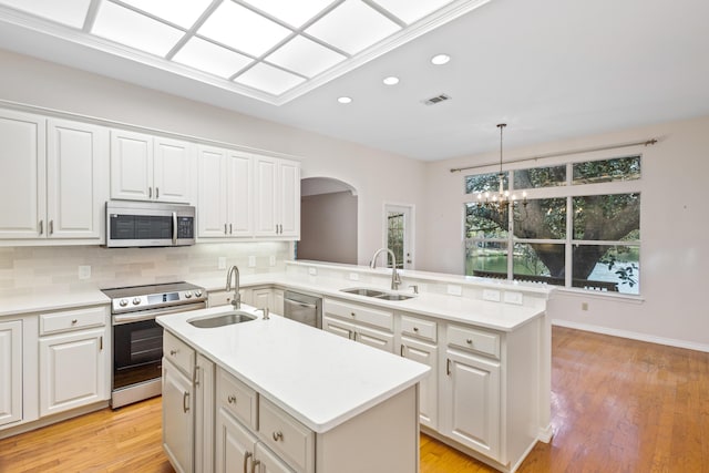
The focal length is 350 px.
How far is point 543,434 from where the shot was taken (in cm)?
247

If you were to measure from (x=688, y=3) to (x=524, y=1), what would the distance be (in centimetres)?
106

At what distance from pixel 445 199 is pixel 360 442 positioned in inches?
243

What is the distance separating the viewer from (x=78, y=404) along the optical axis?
8.88 ft

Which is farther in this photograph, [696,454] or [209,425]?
[696,454]

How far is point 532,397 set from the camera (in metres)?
2.40

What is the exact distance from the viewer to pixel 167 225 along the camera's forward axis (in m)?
3.32

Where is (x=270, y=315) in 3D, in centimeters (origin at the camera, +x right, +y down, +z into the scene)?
(-56, 53, 231)

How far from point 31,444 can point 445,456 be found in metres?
2.90

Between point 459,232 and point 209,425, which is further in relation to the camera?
point 459,232

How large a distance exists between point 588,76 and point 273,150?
360 cm

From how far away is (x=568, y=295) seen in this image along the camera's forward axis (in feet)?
18.0

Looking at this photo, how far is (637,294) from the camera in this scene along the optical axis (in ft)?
16.2

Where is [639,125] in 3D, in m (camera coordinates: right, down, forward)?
(3.93, -1.53, 4.76)

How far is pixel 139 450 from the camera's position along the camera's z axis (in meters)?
2.36

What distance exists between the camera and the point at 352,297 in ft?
9.74

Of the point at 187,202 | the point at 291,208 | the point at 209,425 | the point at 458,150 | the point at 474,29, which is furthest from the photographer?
the point at 458,150

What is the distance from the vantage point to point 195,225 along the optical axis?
357cm

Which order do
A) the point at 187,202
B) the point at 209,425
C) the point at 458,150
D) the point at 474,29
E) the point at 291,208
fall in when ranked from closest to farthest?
the point at 209,425 → the point at 474,29 → the point at 187,202 → the point at 291,208 → the point at 458,150

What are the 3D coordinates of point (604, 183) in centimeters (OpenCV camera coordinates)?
(373, -79, 515)

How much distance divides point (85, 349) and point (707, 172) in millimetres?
7010

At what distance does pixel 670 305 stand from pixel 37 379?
6.90 m
